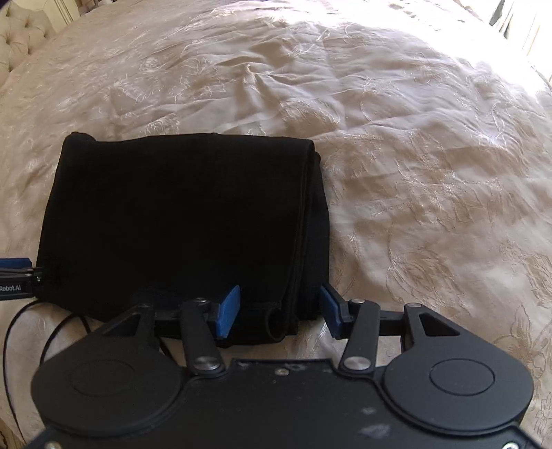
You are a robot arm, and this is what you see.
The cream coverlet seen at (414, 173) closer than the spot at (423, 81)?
Yes
